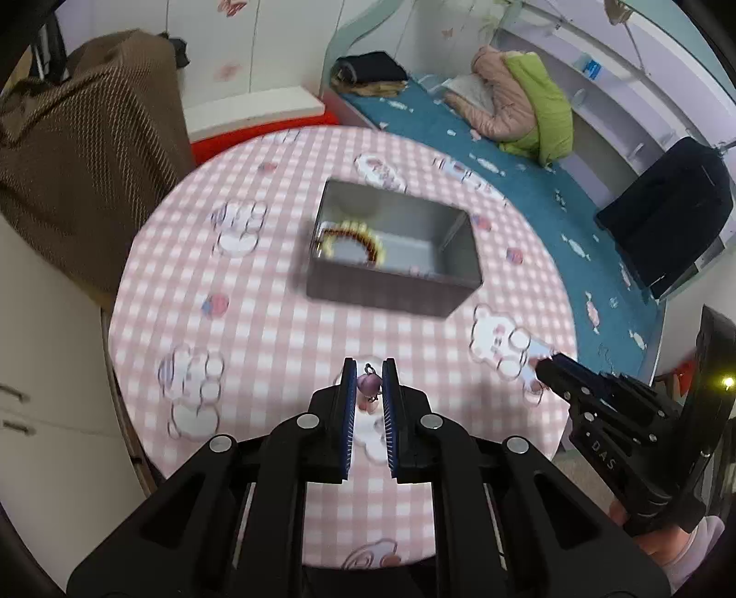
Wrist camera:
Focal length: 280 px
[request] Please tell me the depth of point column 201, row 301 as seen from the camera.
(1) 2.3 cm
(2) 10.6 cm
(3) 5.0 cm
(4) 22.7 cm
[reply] 4
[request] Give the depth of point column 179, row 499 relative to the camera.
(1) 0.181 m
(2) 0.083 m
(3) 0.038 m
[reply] 3
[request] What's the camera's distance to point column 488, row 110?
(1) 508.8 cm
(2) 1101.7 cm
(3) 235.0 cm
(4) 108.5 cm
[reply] 4
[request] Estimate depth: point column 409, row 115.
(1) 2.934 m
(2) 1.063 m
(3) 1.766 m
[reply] 2
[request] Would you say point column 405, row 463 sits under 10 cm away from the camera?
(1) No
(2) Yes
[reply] 2
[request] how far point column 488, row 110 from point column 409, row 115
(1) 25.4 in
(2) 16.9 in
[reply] 2
